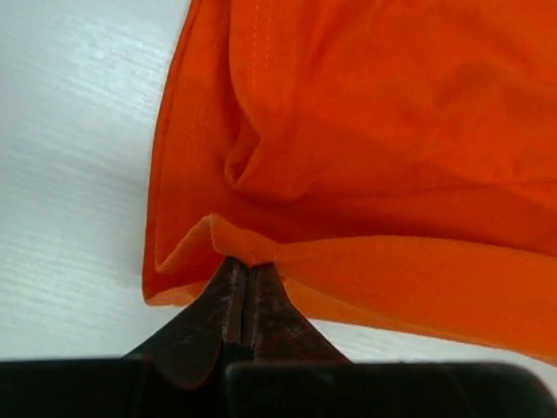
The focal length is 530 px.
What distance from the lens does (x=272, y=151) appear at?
23.8cm

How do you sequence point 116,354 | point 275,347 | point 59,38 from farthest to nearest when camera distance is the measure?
point 116,354
point 59,38
point 275,347

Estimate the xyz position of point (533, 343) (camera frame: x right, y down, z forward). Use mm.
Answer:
(121, 64, 250)

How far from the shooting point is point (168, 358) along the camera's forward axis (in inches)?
3.10

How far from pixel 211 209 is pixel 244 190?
0.057 ft

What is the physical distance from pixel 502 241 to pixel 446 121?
0.07 meters

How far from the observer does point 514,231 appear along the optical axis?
10.48 inches

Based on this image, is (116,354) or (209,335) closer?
(209,335)

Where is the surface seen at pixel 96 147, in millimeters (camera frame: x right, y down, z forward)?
(-83, -28, 238)

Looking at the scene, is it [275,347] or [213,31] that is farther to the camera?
[213,31]

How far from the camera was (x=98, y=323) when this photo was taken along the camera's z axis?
24.7 centimetres

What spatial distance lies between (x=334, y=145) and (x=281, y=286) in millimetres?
136

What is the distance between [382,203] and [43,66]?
0.17 m

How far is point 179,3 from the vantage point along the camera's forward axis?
23.5 cm

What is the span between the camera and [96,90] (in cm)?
23.5

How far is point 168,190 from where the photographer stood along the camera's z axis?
0.24m

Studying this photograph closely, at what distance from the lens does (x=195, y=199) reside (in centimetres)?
24.2

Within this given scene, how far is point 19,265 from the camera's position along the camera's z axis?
0.24m

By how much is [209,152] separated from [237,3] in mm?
67

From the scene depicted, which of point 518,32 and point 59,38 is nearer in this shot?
point 59,38

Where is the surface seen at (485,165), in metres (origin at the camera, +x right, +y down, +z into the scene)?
(0.101, -0.021, 0.257)

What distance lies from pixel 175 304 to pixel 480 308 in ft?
0.47

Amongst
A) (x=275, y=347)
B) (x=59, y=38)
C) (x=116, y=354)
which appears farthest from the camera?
(x=116, y=354)
